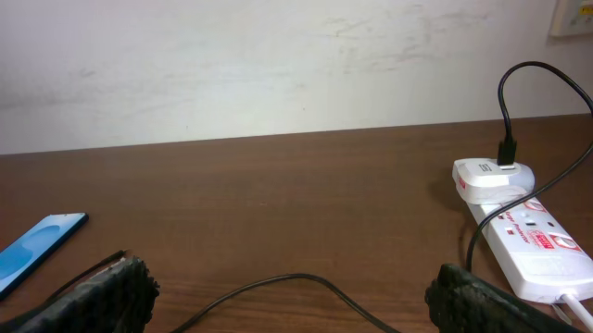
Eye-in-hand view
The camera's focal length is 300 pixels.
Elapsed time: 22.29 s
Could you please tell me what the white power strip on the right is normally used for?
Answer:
Powering several electrical devices
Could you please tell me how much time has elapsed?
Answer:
22.29 s
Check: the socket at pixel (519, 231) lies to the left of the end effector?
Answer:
No
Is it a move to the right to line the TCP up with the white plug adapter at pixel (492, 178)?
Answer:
Yes
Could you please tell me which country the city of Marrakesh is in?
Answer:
Morocco
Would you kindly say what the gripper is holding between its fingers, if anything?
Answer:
It doesn't appear to be holding anything
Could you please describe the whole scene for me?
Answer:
A dark brown wooden surface stands against a pale, slightly scuffed wall. A white power strip with an adapter and a black cable plugged in lies on the right, and a flat blue object is on the left. Two dark, textured gripper fingers show at the lower edges of the view.
